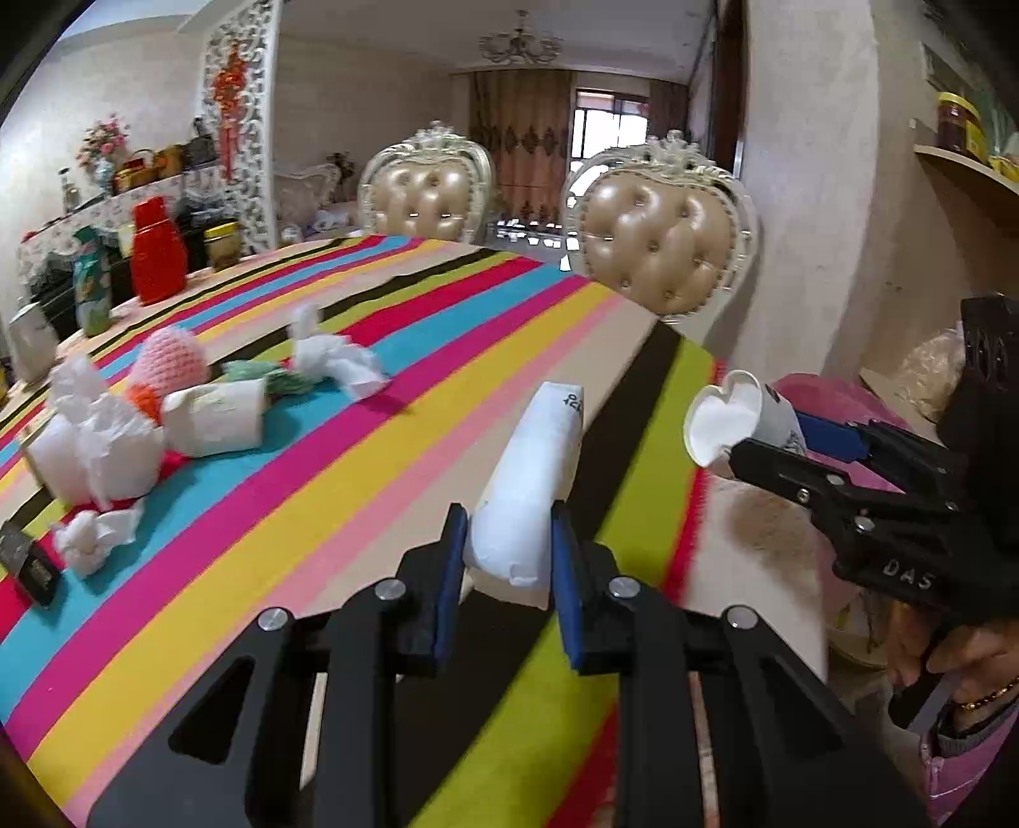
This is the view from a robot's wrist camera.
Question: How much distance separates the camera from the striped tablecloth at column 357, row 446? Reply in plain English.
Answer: In camera coordinates, the striped tablecloth has a depth of 0.259 metres.

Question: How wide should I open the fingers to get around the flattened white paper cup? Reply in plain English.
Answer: The flattened white paper cup has a width of 0.025 metres.

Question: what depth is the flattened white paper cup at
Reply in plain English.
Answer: From the lens, the flattened white paper cup is about 0.119 metres away.

